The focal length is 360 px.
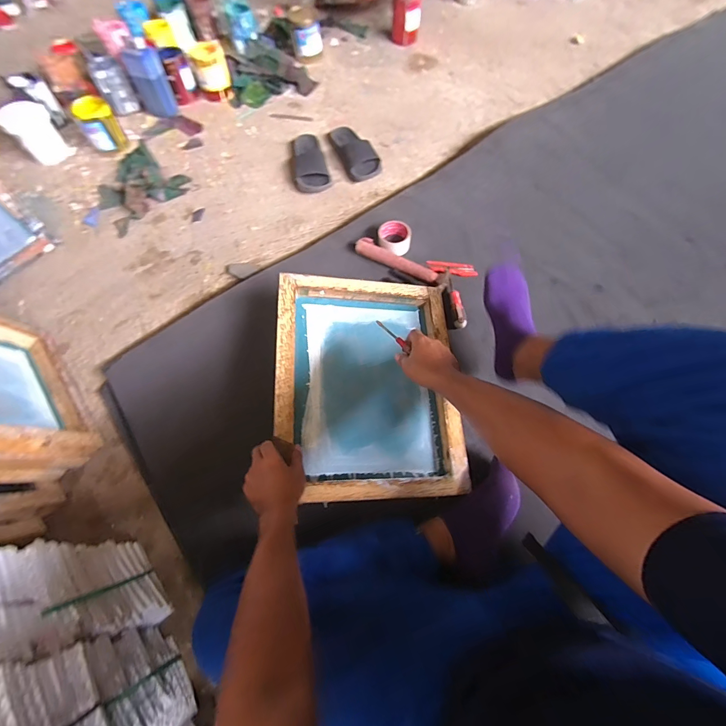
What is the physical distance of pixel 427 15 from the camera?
4.981ft

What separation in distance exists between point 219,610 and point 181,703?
18.7cm

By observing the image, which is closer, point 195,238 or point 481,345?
point 481,345

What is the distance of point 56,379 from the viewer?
0.824m

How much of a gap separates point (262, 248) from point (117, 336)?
44.4 centimetres

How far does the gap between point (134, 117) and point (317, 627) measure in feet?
5.260

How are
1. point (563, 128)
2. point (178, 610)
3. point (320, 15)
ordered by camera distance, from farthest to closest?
point (320, 15)
point (563, 128)
point (178, 610)

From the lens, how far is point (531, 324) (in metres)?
0.702

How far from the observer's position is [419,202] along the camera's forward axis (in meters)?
1.080

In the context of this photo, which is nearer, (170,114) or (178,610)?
(178,610)

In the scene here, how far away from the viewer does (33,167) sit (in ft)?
3.831

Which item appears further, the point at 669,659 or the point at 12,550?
the point at 12,550

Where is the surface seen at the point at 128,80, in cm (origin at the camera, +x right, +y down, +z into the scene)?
(-74.7, -89.8, 120.2)

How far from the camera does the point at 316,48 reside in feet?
4.562

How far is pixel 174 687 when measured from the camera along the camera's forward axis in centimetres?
56.0

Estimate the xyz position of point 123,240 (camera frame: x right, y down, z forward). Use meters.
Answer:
(-0.679, -0.345, 1.047)

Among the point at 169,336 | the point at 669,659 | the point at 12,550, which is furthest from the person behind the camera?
the point at 169,336

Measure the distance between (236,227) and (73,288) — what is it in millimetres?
461

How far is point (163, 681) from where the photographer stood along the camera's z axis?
0.548m

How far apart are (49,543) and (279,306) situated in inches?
21.49

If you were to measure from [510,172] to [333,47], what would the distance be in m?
0.894

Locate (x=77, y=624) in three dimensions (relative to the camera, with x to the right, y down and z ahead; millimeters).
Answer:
(-390, 359, 477)

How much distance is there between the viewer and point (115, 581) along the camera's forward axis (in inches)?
23.54
